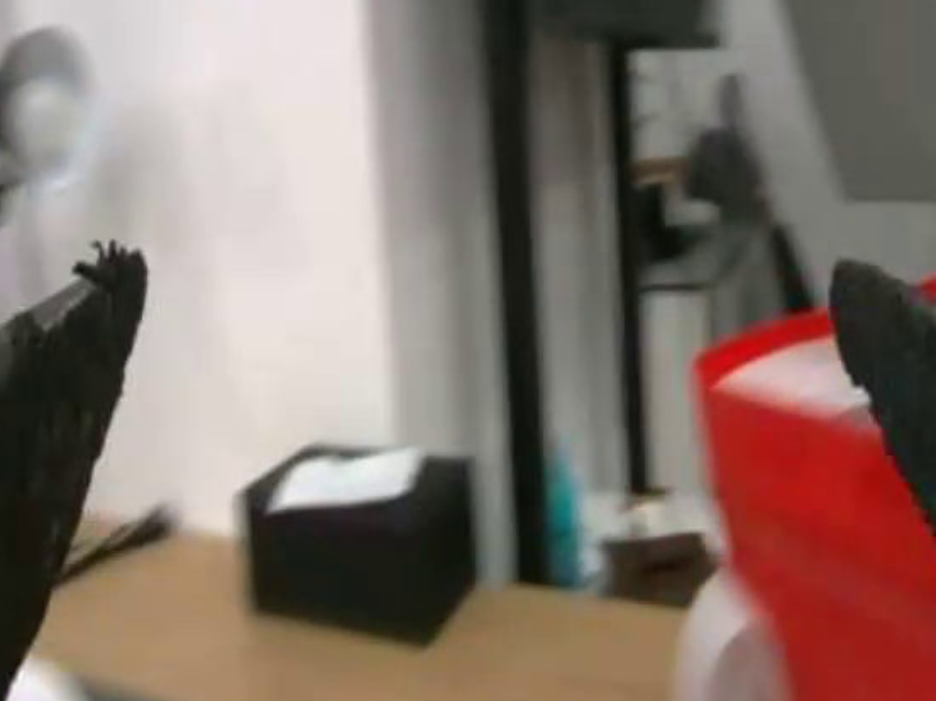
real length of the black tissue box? 8.6 in
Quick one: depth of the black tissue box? 28.2 in
